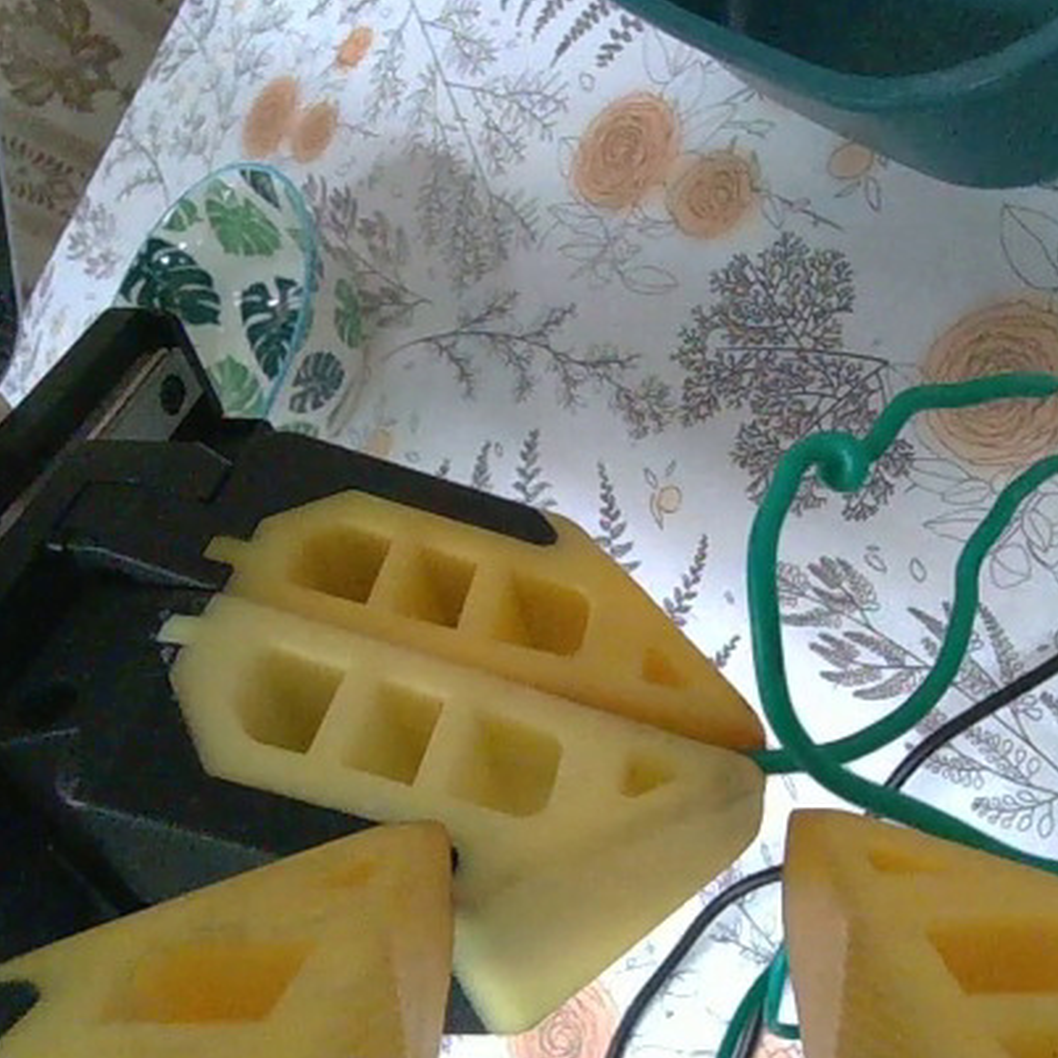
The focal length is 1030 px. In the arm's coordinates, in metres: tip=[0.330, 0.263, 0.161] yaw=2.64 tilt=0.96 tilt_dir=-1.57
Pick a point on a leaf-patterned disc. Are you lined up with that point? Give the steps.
Leaf-patterned disc: at (246, 275)
Spot straight below the gripper: (695, 860)
Gap right in the image ≈ -0.247 m
Gap up in the image ≈ 0.210 m
Image right, in the arm's axes = (cos(yaw), sin(yaw)) = (cos(2.64), sin(2.64)) = (-0.877, 0.481)
Image up, in the arm's axes = (-sin(yaw), cos(yaw)) = (-0.481, -0.877)
Move = gap right × image right + gap up × image up = -0.247 × (-0.877, 0.481) + 0.210 × (-0.481, -0.877) = (0.116, -0.303) m
Goal = tip + move = (0.330, 0.263) + (0.116, -0.303) = (0.446, -0.040) m
Distance to move = √(0.116² + (-0.303)²) = 0.324 m
Lined up (within 0.02 m)? 0.324 ≥ 0.02, so no
